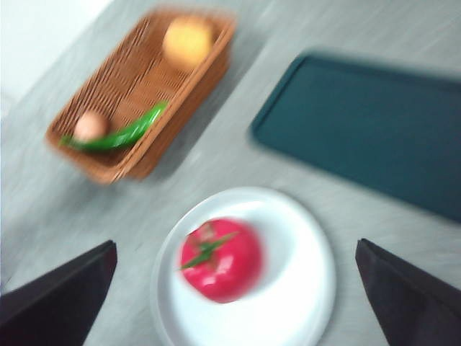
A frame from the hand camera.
From the camera's view, to catch the green chili pepper at (127, 136) before it topples sideways into the tomato at (221, 254), put the support on its left or right side? Return JSON. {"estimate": "right"}
Suppose a bug flipped the camera feed horizontally. Would the tomato at (221, 254) then show up to the right or left of the green chili pepper at (127, 136)? Return JSON. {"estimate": "left"}
Which of the tomato at (221, 254) or the green chili pepper at (127, 136) leaves more empty space between itself and the bottom of the image? Return JSON. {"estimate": "the green chili pepper"}
